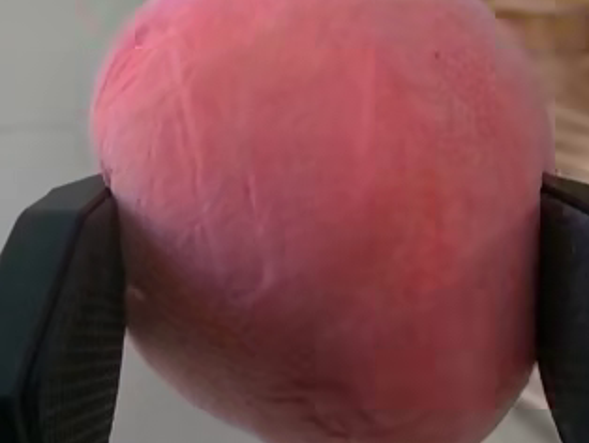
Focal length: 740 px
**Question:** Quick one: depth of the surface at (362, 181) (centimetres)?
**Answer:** ~7.7 cm

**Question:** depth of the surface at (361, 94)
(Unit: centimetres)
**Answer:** ~7.8 cm

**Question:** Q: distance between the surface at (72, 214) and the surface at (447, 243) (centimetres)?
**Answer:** ~4.0 cm

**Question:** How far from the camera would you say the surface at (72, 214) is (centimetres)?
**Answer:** ~7.8 cm

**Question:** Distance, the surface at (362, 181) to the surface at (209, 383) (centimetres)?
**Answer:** ~3.1 cm

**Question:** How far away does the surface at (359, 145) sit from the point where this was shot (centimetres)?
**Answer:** ~7.7 cm

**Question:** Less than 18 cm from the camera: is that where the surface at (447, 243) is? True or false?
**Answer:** True

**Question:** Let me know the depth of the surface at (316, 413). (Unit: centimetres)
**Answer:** ~8.3 cm

